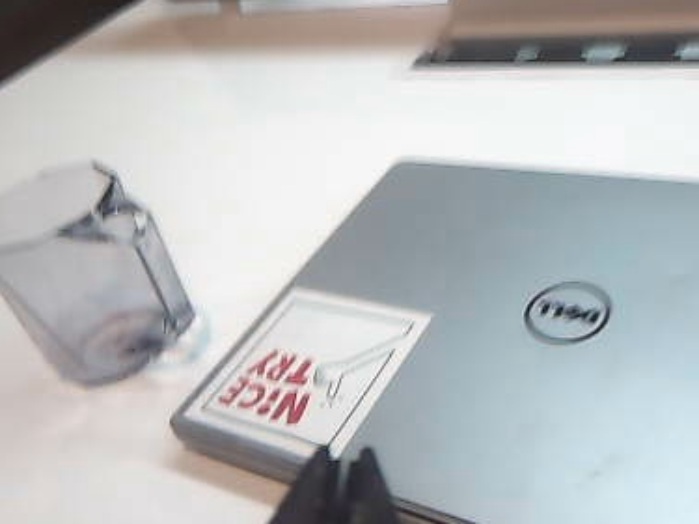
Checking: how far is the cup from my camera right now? 16.5 inches from the camera.
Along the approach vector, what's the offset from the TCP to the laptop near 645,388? Still 7.3 inches.
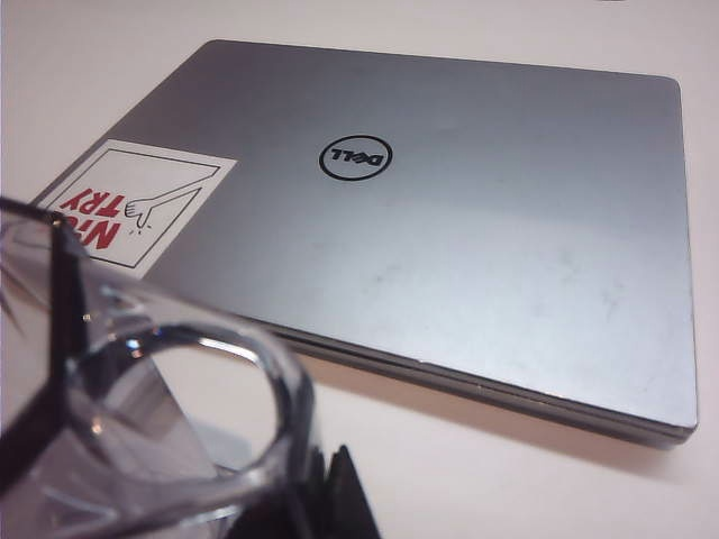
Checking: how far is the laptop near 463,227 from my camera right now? 9.3 inches from the camera.
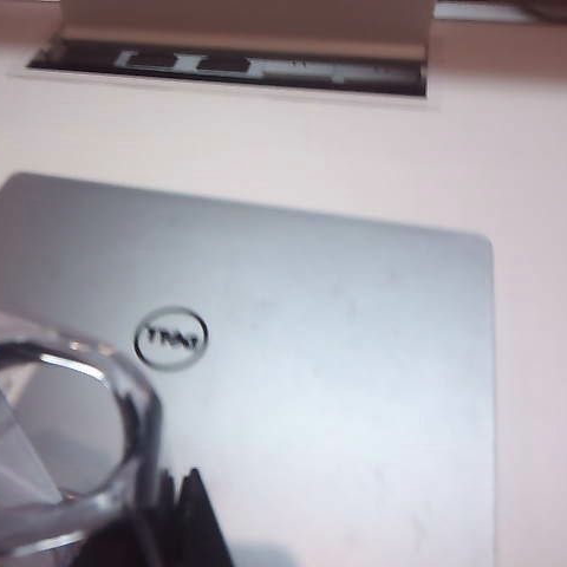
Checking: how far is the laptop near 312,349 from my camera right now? 10.9 inches from the camera.
